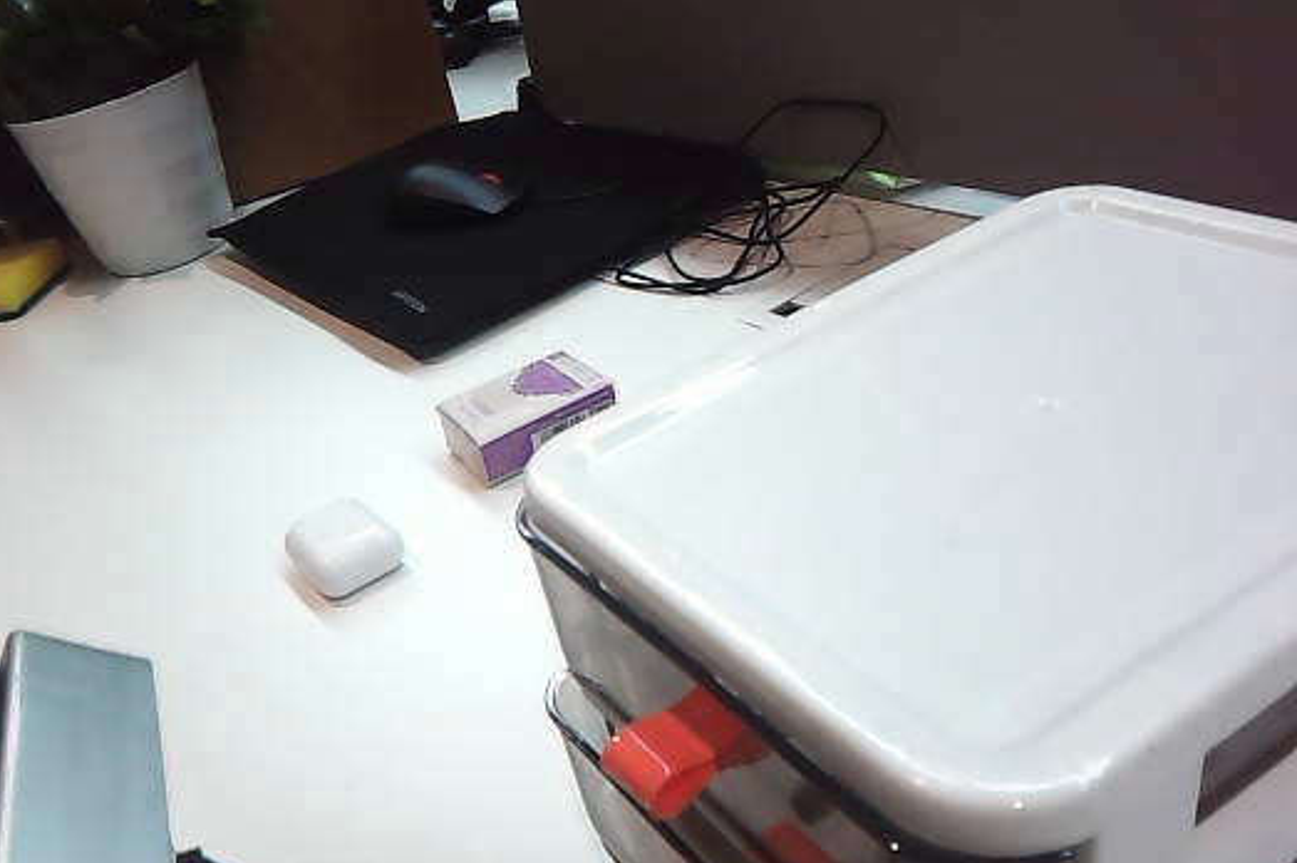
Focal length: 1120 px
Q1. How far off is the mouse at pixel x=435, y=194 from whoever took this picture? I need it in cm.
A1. Looks like 79.1cm.

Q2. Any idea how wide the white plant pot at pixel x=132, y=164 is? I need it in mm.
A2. Probably around 135mm.

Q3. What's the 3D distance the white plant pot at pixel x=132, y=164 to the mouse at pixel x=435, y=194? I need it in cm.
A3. About 27.5cm.

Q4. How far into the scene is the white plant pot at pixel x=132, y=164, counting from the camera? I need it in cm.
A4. Roughly 89.7cm.

